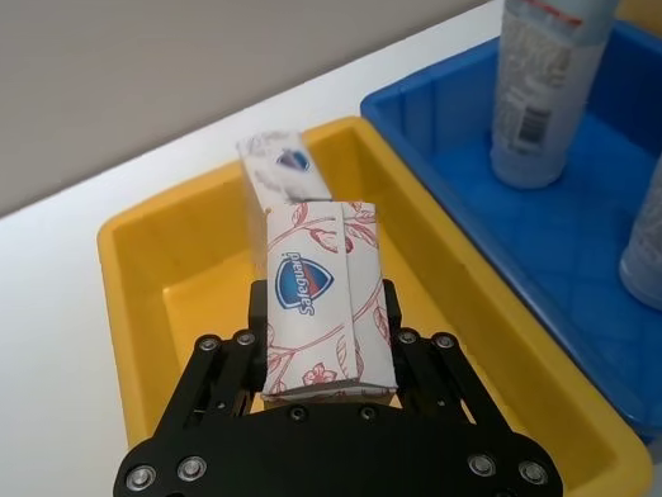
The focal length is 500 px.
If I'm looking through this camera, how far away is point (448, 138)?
Approximately 36.2 centimeters.
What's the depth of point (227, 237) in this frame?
Approximately 32.3 centimeters.
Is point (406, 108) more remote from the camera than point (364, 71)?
No.
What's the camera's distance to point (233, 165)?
Approximately 29.8 centimeters.
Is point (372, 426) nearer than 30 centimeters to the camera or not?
Yes.
